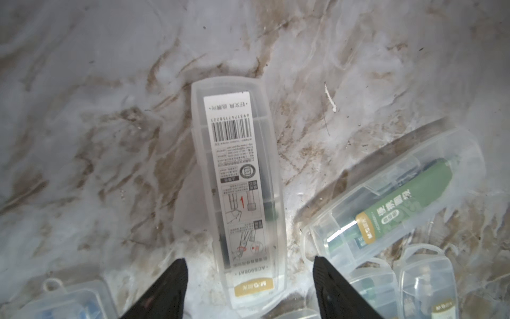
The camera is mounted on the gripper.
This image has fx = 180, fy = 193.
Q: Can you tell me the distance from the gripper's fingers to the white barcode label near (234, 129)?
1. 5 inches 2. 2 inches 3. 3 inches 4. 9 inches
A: 3
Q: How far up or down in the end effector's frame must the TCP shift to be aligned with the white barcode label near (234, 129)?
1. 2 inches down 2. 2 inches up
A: 2
